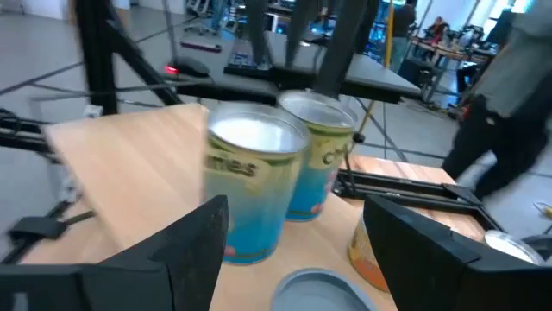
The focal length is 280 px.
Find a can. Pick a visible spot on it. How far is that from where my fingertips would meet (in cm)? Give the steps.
Where the fingertips would meet: pixel (300, 205), depth ≈ 10.9 cm
Can: pixel (257, 136), depth ≈ 16.4 cm
Forward = object depth − fingertip depth = 16.4 − 10.9 = 5.5 cm
Right of the fingertips ≈ -2.0 cm
Down from the fingertips ≈ -3.1 cm
Straight-line distance = √(forward² + right² + down²) = √(5.5² + (-2.0)² + (-3.1)²) = 6.6 cm
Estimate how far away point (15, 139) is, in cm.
48.4
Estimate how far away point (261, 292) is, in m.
0.189
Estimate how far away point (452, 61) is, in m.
4.606
